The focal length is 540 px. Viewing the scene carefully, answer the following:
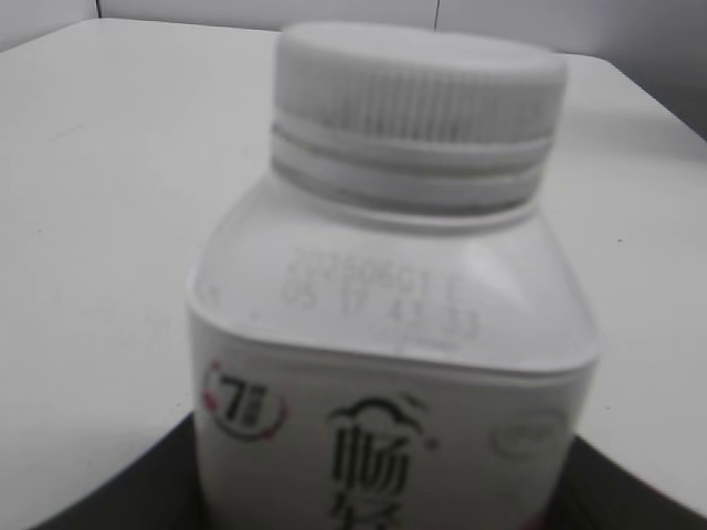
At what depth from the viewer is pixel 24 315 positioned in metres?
0.206

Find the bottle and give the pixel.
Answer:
[388, 366]

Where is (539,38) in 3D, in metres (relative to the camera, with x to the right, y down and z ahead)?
(0.210, -0.235, 0.617)

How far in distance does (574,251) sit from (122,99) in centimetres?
33.6

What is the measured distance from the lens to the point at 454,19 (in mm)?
617

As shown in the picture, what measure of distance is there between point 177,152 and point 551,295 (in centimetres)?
23.4

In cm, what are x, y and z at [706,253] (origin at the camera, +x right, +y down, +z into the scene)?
(17.6, 0.3, 27.3)

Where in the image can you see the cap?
[417,95]

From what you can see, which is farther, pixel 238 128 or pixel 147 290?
pixel 238 128

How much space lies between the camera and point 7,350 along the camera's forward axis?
0.191 metres

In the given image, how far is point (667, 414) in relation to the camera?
18.4cm

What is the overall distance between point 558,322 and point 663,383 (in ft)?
0.145

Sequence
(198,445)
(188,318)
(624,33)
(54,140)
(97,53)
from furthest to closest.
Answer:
(624,33) → (97,53) → (54,140) → (188,318) → (198,445)

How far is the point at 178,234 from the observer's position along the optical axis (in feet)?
0.851

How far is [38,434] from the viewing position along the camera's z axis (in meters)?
0.163

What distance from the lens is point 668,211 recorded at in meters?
0.309

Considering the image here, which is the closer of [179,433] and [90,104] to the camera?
[179,433]

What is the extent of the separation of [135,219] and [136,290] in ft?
0.199

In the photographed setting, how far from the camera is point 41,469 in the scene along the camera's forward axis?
15.3cm
